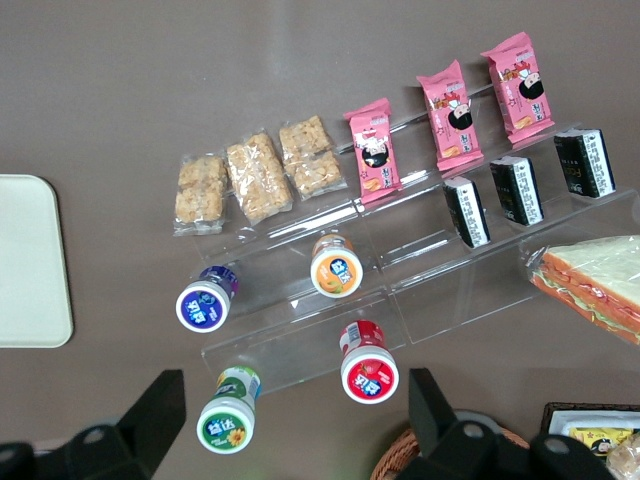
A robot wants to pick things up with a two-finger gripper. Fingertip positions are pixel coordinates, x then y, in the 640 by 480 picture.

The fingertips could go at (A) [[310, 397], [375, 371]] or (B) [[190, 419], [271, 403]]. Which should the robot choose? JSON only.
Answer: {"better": "B", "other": "too_narrow"}

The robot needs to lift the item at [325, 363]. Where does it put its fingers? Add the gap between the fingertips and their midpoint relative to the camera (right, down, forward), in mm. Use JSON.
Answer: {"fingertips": [[330, 387], [410, 360]], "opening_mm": 87, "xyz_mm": [48, 139, 401]}

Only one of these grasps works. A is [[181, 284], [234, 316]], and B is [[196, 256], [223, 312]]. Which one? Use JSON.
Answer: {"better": "A", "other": "finger_hits_object"}

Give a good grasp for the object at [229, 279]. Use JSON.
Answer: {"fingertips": [[181, 279], [236, 318]]}

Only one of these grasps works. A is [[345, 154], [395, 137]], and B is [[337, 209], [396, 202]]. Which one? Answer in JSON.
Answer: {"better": "A", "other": "off_balance"}

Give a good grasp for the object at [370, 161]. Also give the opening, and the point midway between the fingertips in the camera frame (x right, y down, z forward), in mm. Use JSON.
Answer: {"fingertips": [[347, 160], [396, 149]], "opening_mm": 68, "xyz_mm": [63, -114, 515]}

